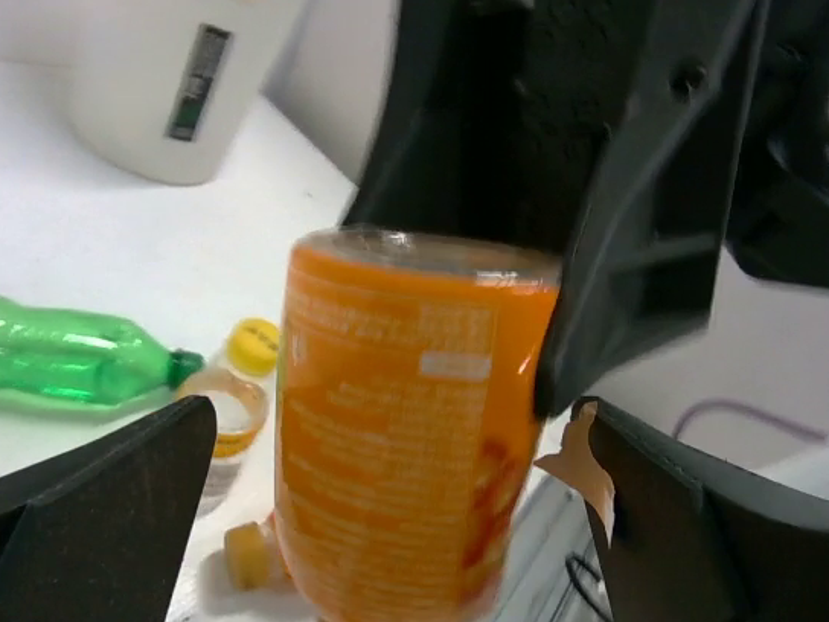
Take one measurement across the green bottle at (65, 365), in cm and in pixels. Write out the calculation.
Actual span ≈ 5.8 cm
Opposite edges: (60, 399), (75, 312)
Span in pixels = √((75 - 60)² + (399 - 312)²) = 88 px
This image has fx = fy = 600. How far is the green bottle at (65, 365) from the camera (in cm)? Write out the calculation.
Distance from the camera = focal length · actual span / span in pixels = 600 · 5.8 / 88 = 39.5 cm
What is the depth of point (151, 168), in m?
0.597
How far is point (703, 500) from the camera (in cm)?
8.2
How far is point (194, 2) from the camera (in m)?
0.489
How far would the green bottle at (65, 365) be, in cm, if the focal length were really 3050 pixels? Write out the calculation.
Distance from the camera = focal length · actual span / span in pixels = 3050 · 5.8 / 88 = 201.0 cm
